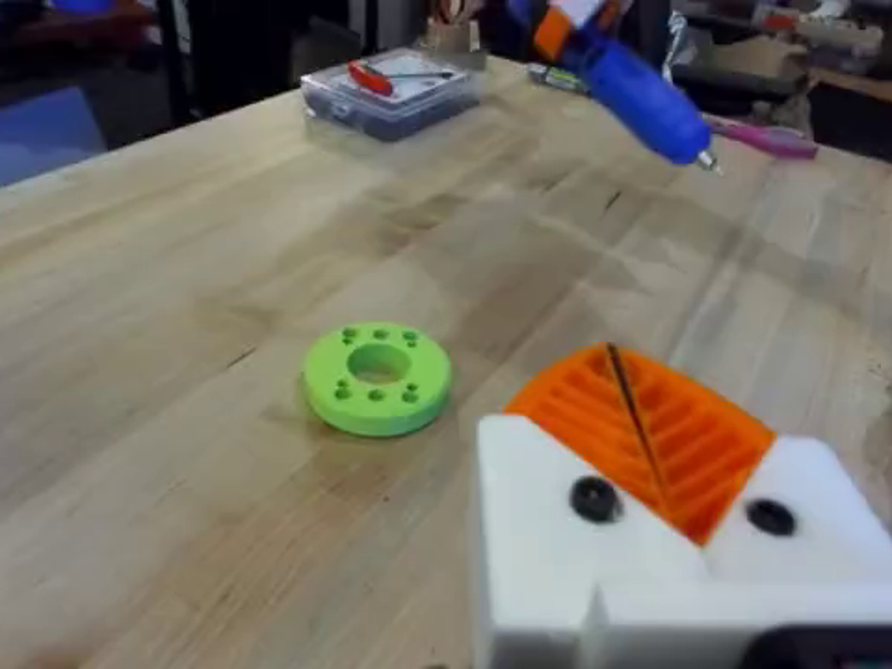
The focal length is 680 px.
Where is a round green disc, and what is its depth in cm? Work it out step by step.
Location: (378, 365)
Opposite edges: (303, 379), (450, 379)
Size in the image = 450 - 303 = 147 px
Physical size: about 8.6 cm
Distance from the camera = focal length * physical size / size in the image = 680 * 8.6 / 147 = 39.8 cm
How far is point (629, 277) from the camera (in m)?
0.552
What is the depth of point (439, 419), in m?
0.403
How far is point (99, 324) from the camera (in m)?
0.443
